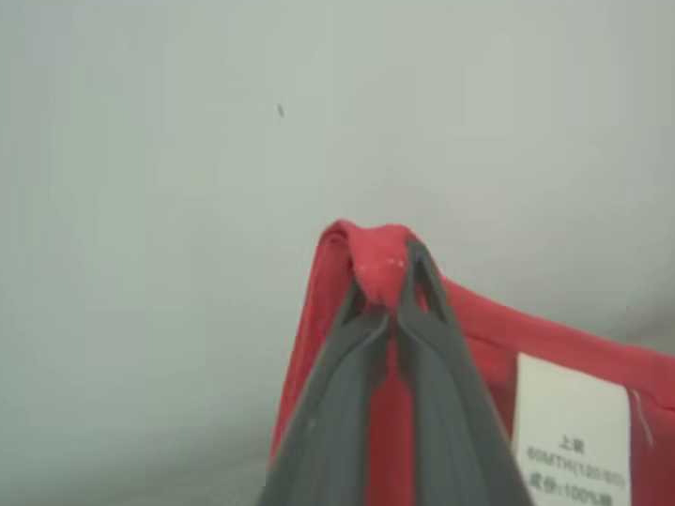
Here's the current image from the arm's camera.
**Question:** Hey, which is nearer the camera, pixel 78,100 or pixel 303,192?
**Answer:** pixel 78,100

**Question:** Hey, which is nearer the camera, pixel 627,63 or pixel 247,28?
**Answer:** pixel 247,28

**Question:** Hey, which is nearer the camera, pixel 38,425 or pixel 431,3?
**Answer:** pixel 431,3

